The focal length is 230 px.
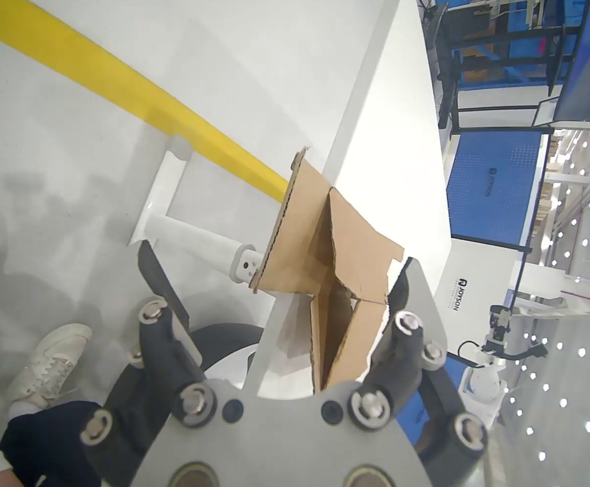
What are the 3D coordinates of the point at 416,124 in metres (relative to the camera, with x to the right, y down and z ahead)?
(0.142, -0.139, 0.274)

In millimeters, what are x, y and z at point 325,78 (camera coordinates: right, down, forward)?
(140, -743, 1046)

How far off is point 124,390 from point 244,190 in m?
0.803

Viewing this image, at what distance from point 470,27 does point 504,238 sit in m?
2.201

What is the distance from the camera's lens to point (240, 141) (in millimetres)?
781

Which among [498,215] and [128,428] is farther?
[498,215]

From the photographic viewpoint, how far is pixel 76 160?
45.9 cm

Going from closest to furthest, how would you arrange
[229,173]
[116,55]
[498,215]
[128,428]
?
[128,428] → [116,55] → [229,173] → [498,215]

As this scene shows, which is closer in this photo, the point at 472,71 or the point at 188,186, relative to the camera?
the point at 188,186

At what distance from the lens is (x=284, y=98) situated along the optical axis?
886mm

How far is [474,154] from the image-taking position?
3076 mm

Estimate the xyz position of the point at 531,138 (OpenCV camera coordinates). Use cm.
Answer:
(286.7, -126.9, 273.0)

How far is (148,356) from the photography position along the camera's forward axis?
0.069m

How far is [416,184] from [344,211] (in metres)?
0.226

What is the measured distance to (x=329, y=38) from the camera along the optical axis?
3.298 ft

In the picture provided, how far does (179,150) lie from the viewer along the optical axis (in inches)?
24.32

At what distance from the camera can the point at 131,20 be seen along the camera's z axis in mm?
482

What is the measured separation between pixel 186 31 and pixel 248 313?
2.993ft

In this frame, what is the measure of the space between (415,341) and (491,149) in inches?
157.23

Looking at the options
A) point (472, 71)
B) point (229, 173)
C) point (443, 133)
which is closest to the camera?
point (229, 173)

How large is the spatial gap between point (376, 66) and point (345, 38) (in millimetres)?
1254

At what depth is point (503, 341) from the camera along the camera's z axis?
66.5cm

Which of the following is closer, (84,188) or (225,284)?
(84,188)
